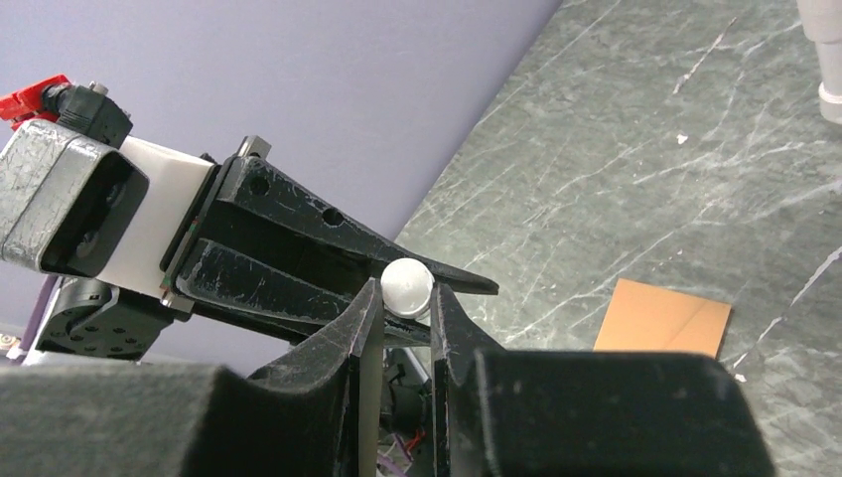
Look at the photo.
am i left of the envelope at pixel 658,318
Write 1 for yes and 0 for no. 1
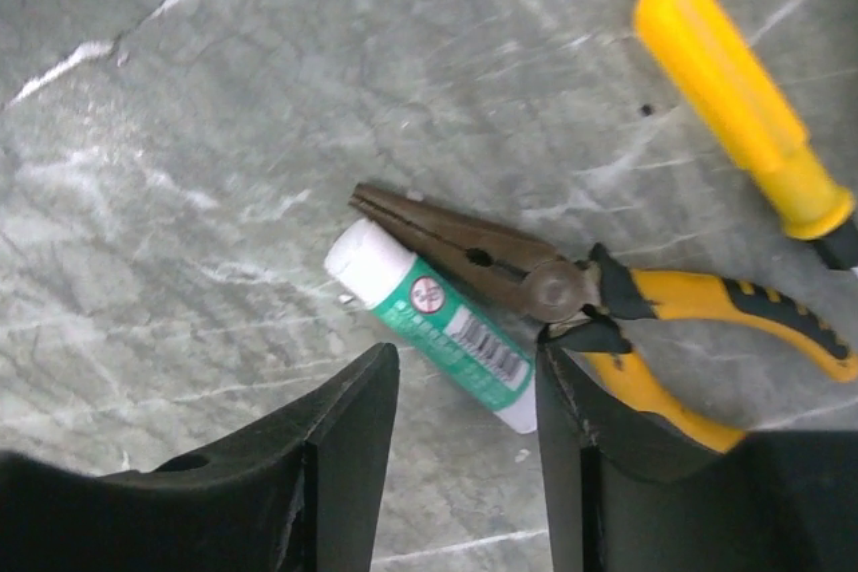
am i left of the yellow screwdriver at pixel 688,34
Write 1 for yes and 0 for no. 1
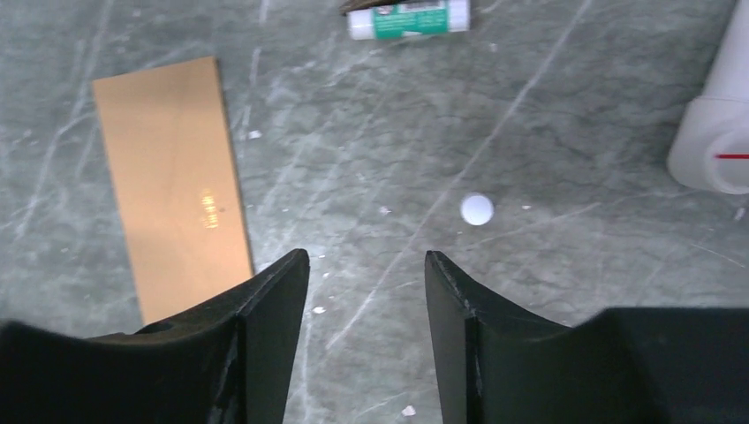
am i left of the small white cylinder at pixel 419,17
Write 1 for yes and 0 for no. 1
